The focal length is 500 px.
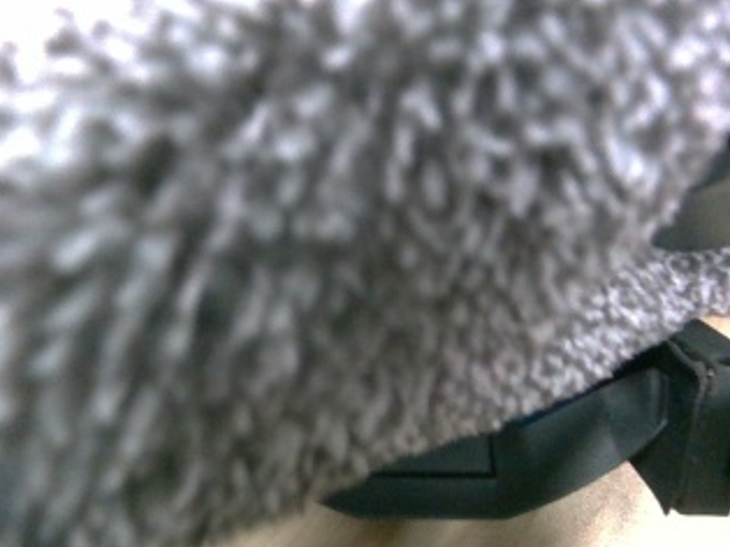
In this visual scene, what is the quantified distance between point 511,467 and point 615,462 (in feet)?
0.043

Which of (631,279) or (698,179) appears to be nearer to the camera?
(698,179)

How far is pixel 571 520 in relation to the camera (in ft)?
0.300

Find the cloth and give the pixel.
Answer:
(249,246)

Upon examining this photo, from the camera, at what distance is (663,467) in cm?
7.0

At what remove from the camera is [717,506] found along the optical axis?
68 mm

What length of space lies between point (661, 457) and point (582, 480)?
0.015 metres

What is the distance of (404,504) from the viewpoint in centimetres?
6.3

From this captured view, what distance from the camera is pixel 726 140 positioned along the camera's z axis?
0.039m

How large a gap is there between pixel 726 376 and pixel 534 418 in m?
0.023

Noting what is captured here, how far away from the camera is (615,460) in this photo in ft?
0.212

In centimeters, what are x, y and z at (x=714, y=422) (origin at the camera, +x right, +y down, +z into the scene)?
(4.4, 1.9, 6.4)

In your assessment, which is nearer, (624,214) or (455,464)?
(624,214)

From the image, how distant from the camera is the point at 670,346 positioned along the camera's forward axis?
6.9 centimetres

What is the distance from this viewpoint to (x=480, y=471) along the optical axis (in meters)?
0.066

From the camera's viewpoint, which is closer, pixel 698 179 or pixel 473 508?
pixel 698 179

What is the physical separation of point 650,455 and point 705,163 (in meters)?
0.052

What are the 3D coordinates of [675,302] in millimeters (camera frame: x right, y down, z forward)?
(38, 4, 61)
